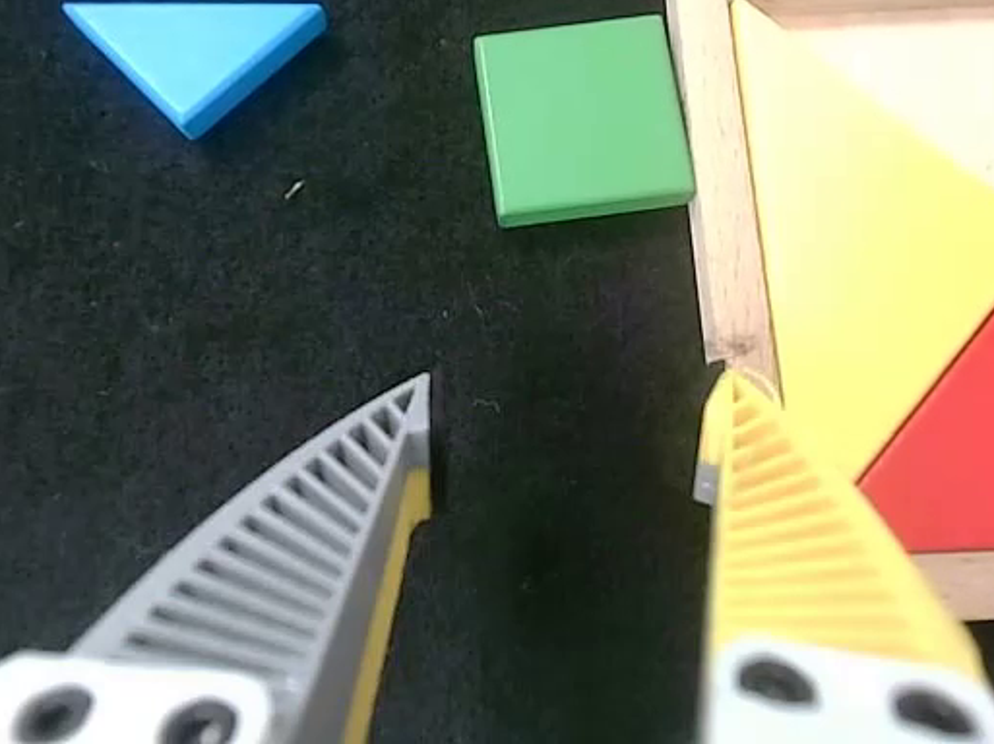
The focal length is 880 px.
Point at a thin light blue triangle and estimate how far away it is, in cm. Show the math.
Location: (198, 51)
Edges: (194, 2), (194, 138)
Size in the image = 138 − 2 = 136 px
Real size ≈ 2.5 cm
Distance from the camera = focal length × real size / size in the image = 880 × 2.5 / 136 = 16.2 cm
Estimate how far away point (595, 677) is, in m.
0.142
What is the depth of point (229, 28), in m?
0.161
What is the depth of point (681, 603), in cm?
14.4
